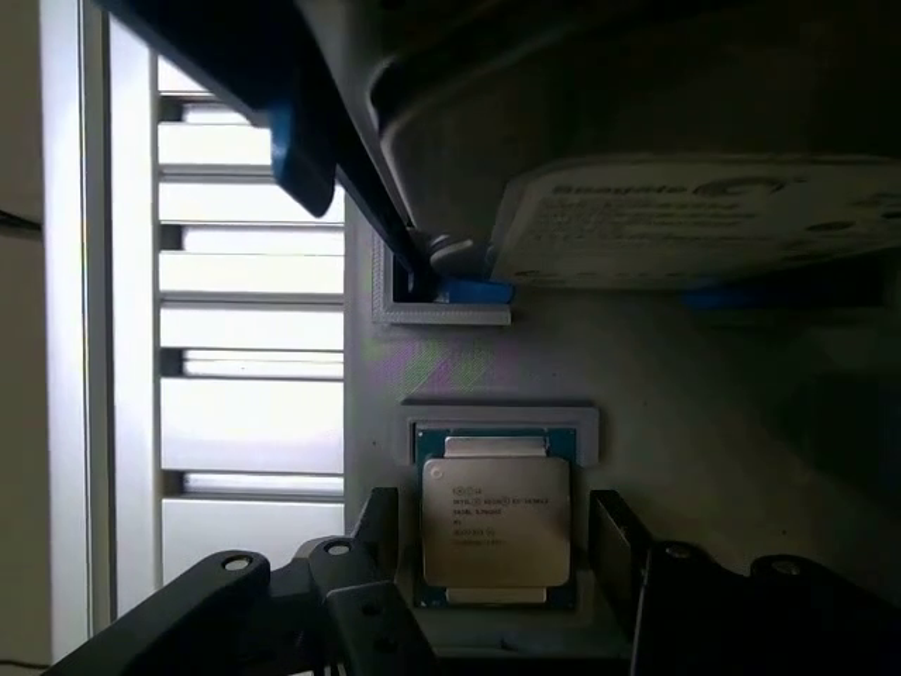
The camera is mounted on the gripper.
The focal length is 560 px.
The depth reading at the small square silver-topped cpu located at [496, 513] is 0.15 m.
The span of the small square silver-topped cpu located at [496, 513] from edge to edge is 0.04 m.
